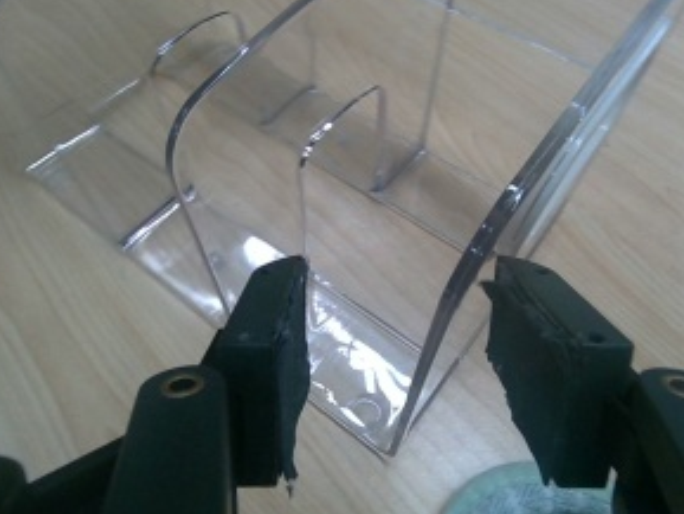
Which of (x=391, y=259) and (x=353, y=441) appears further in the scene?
(x=391, y=259)

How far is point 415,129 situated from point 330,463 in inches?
7.25

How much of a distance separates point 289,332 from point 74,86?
0.300 m

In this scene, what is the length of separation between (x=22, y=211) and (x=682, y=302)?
1.062ft

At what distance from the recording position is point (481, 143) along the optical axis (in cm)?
28.4

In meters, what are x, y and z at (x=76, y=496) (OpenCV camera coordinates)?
(-0.031, 0.028, 0.061)

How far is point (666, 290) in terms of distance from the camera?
0.235 m

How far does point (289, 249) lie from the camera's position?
0.249 meters

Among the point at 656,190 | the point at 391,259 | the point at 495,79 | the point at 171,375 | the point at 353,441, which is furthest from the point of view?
the point at 495,79

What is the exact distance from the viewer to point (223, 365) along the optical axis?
0.074 meters

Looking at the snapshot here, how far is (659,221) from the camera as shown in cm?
25.6

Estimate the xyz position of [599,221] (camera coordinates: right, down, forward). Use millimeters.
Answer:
(130, -18, 256)

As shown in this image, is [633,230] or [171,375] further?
[633,230]

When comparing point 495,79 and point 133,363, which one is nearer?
point 133,363

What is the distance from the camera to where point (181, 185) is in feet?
0.868

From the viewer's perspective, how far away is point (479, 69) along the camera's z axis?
317mm

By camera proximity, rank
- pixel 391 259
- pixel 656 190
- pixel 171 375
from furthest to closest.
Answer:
1. pixel 656 190
2. pixel 391 259
3. pixel 171 375

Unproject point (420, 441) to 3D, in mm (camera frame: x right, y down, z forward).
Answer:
(31, 73, 201)

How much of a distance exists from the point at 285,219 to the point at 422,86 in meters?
0.124

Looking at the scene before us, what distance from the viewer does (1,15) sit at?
35.2 cm

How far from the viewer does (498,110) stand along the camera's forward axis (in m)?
0.298

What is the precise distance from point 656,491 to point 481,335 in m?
0.165

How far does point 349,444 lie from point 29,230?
7.42 inches
